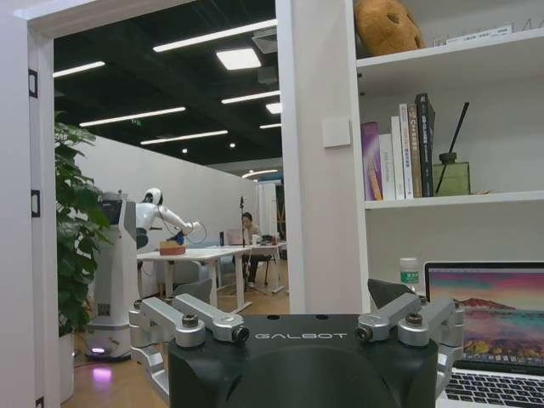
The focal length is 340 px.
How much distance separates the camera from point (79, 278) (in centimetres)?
203.9

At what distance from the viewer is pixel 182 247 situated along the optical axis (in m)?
3.562

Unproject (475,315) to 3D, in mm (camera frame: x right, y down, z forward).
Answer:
(371, 198, 607)

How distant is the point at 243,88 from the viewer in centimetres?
660.1

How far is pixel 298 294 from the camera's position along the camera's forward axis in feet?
3.493

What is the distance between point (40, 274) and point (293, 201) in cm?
119.5

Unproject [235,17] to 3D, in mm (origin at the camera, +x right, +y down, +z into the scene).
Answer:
(-522, -2609, 4545)

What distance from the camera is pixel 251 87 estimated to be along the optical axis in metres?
6.558

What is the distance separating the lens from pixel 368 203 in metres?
0.785

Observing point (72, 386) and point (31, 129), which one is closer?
point (31, 129)

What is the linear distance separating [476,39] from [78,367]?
9.995 feet

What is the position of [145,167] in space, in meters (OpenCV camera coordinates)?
(-1.864, -0.598, 4.876)

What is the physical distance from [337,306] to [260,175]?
5867 mm

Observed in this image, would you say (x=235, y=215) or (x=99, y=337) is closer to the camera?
(x=99, y=337)

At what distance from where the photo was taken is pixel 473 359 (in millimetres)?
610

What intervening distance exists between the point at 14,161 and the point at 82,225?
0.769 meters

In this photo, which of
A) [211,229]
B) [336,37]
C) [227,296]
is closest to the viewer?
[336,37]

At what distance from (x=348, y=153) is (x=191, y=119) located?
6.827 m

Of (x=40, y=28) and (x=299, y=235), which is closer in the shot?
(x=299, y=235)

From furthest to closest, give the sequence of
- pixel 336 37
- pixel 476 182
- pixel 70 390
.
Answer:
pixel 70 390
pixel 336 37
pixel 476 182

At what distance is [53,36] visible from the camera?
5.186 feet

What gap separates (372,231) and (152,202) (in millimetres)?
2653

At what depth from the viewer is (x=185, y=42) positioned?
4674mm
